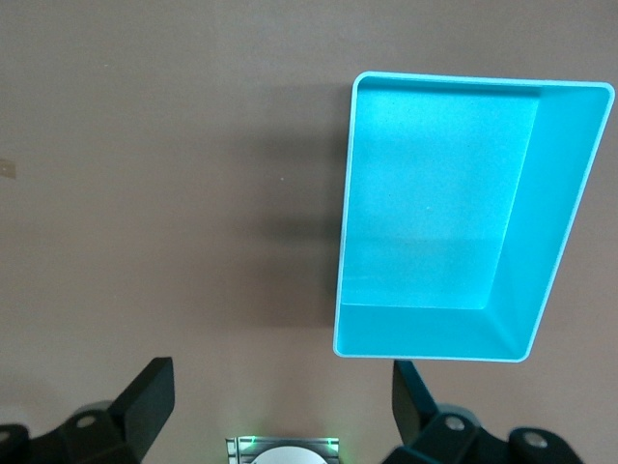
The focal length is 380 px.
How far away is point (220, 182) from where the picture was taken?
473 millimetres

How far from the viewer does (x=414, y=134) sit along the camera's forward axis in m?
0.45

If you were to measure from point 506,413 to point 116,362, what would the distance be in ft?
2.12

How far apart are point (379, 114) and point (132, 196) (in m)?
0.33

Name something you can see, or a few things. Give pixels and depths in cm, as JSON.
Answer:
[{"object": "teal bin", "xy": [560, 193], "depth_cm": 39.8}]

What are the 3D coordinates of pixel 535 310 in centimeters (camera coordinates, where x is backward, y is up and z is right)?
(-43.7, -9.1, 26.4)

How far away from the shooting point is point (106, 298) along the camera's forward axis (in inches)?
21.21

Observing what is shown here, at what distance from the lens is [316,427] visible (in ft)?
2.10

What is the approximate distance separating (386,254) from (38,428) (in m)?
0.67

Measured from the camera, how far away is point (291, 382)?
59.8cm

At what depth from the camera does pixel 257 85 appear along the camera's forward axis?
429 millimetres

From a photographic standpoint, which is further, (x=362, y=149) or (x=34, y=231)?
(x=34, y=231)

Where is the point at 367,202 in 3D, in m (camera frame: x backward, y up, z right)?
(-0.483, 0.040, 0.072)

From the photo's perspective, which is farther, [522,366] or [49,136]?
[522,366]

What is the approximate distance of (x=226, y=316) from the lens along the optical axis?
550 mm

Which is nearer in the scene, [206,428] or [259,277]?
[259,277]

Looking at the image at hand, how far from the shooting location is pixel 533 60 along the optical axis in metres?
0.42

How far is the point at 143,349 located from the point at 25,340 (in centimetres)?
18.0
